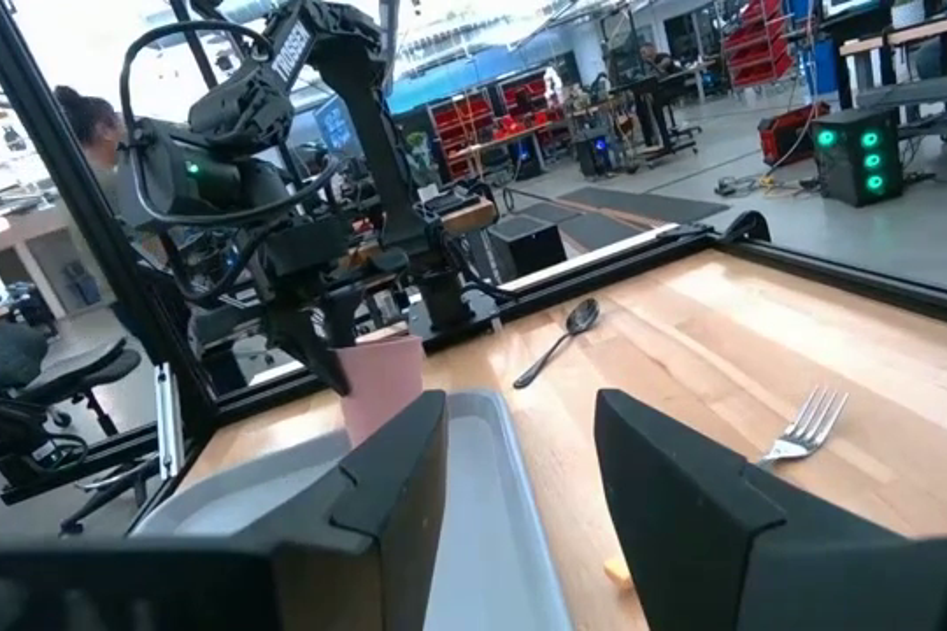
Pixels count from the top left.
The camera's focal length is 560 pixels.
[request] Splitting the picture with one vertical line so the fork at pixel (800,440) and the cup at pixel (383,361) land on different sides, which side gets the cup at pixel (383,361): right or left? Return JSON.
[reply] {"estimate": "left"}
[request] To crop this photo so the cup at pixel (383,361) is cut out but the fork at pixel (800,440) stays in, which side should be trimmed: right or left? Return JSON.
[reply] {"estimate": "left"}
